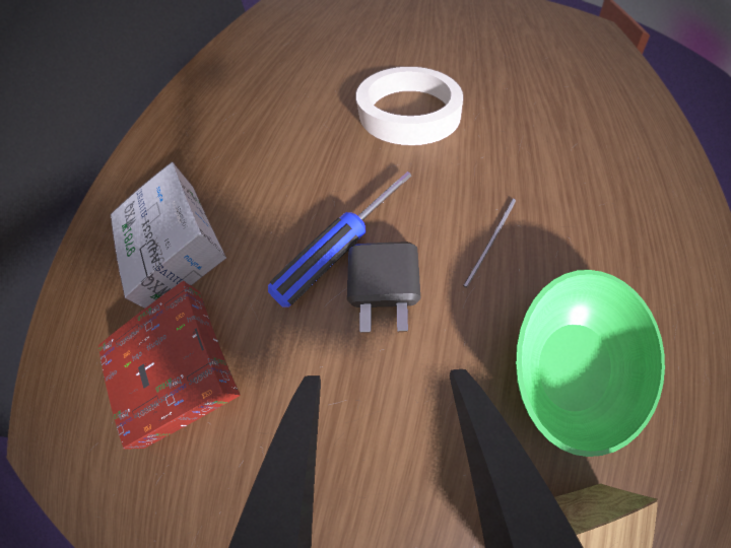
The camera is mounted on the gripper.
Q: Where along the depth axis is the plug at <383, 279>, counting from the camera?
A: Roughly 189 mm from the viewpoint.
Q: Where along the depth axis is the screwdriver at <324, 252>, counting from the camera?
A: Roughly 200 mm from the viewpoint.
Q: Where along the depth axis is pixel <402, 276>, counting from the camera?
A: Roughly 189 mm from the viewpoint.
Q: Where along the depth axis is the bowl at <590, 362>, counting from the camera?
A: Roughly 164 mm from the viewpoint.
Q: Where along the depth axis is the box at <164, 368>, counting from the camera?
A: Roughly 175 mm from the viewpoint.
